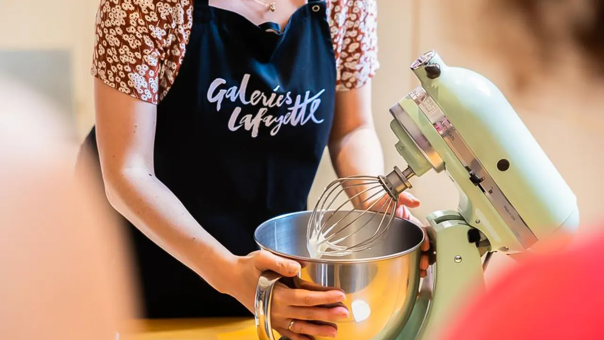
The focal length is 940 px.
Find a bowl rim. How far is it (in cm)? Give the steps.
Position in the image: (338, 260)
Opposite edges: (254, 239), (419, 247)
Apparent span = sqrt((419 - 254)^2 + (247 - 239)^2) = 165 px
Actual span: about 20.8 cm
Depth = focal length * actual span / apparent span = 940 * 20.8 / 165 = 118.5 cm
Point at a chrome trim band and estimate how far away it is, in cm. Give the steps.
Position in the image: (474, 167)
Opposite edges: (415, 88), (532, 244)
Apparent span = sqrt((532 - 415)^2 + (244 - 88)^2) = 195 px
Actual span: about 24.6 cm
Depth = focal length * actual span / apparent span = 940 * 24.6 / 195 = 118.6 cm
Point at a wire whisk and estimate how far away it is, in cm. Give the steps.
Position in the image: (355, 221)
Opposite edges: (308, 249), (411, 170)
Apparent span = sqrt((411 - 308)^2 + (249 - 170)^2) = 130 px
Actual span: about 19.3 cm
Depth = focal length * actual span / apparent span = 940 * 19.3 / 130 = 139.6 cm
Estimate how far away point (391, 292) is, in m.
1.201
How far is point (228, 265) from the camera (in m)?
1.325
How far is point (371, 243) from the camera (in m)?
1.382
